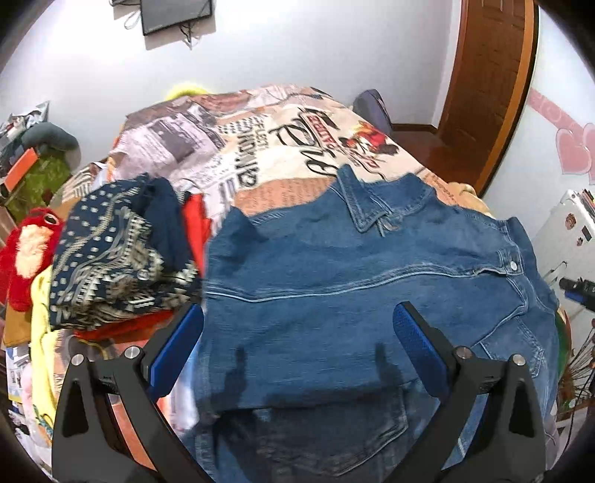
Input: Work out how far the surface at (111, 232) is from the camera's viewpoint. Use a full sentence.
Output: The depth of the surface at (111, 232) is 0.223m.
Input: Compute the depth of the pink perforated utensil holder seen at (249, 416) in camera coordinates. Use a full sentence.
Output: This photo doesn't show any pink perforated utensil holder.
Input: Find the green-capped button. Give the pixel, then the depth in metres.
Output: I can't find the green-capped button in this picture.
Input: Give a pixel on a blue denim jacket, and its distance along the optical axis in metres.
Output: (353, 286), 0.214m
